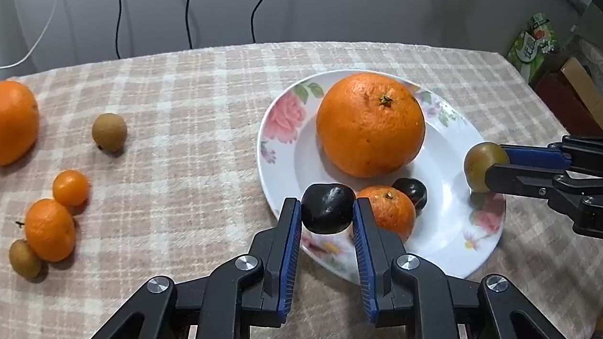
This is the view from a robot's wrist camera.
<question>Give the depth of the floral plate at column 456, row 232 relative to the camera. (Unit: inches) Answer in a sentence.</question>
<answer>Seen from the camera, the floral plate at column 456, row 232 lies at a depth of 6.8 inches.</answer>
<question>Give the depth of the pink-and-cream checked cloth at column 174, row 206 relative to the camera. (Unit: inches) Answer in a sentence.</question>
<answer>Seen from the camera, the pink-and-cream checked cloth at column 174, row 206 lies at a depth of 6.4 inches.</answer>
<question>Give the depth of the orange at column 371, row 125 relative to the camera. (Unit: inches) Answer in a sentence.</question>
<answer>Seen from the camera, the orange at column 371, row 125 lies at a depth of 6.6 inches.</answer>
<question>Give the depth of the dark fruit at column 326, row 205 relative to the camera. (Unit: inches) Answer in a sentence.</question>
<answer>Seen from the camera, the dark fruit at column 326, row 205 lies at a depth of 4.7 inches.</answer>
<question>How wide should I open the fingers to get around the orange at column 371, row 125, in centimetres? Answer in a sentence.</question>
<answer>To fit around the orange at column 371, row 125, the fingers should spread 6.7 centimetres.</answer>
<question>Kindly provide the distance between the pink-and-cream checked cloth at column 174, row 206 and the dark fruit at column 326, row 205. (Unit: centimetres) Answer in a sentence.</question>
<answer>The actual distance between the pink-and-cream checked cloth at column 174, row 206 and the dark fruit at column 326, row 205 is close to 10.7 centimetres.</answer>
